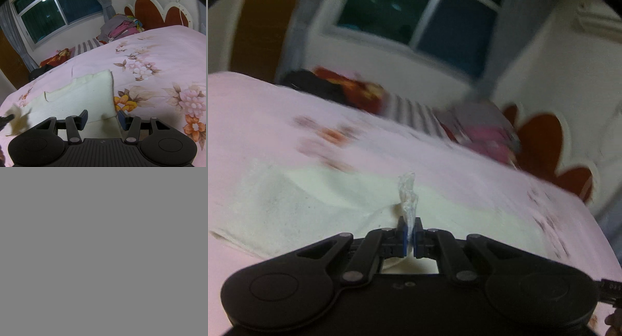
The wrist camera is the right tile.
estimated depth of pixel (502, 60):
151.2 centimetres.
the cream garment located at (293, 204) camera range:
20.0 centimetres.
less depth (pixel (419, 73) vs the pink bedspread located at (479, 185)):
The pink bedspread located at (479, 185).
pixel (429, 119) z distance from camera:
153.8 centimetres.
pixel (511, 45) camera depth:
139.4 centimetres.
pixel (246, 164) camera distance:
19.6 centimetres.
